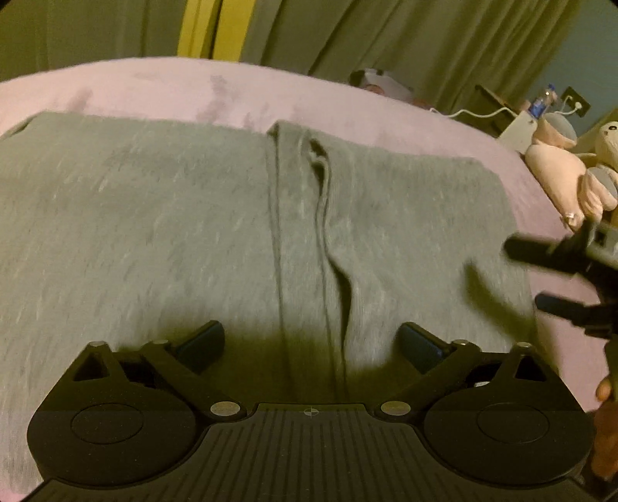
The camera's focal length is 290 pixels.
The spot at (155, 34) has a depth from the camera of 26 in.
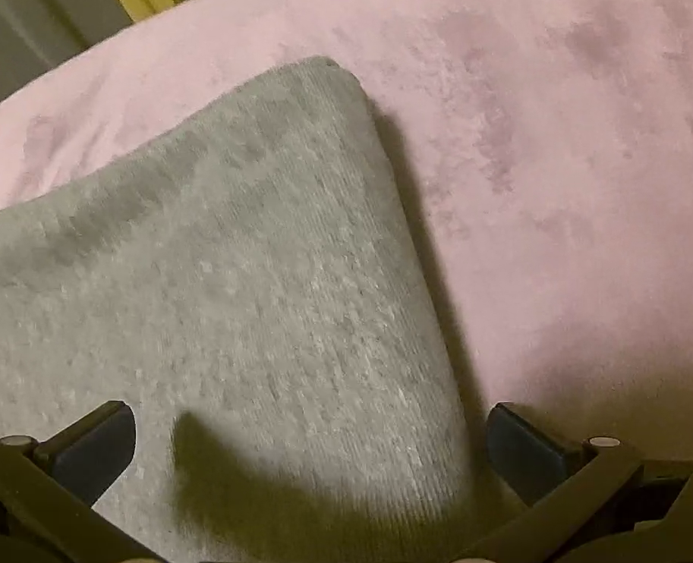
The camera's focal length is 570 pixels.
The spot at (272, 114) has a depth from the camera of 7 in.
